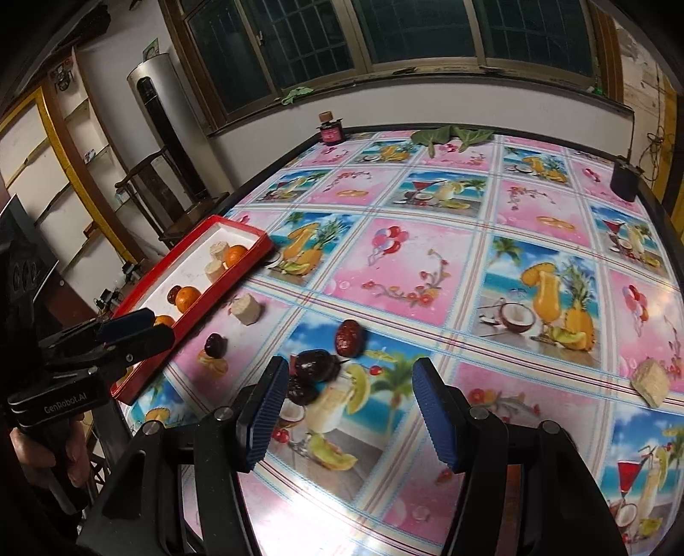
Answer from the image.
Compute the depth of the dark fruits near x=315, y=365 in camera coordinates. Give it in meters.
It's roughly 0.185 m from the lens.
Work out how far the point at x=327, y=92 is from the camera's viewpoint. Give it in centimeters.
Close to 113.3 cm.
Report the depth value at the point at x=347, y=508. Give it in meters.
0.130 m from the camera.
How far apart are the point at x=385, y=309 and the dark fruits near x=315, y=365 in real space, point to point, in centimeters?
My estimate is 8.1 cm.
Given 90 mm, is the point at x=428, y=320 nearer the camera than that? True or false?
false
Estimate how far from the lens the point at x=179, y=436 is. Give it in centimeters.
6.0 cm or so.
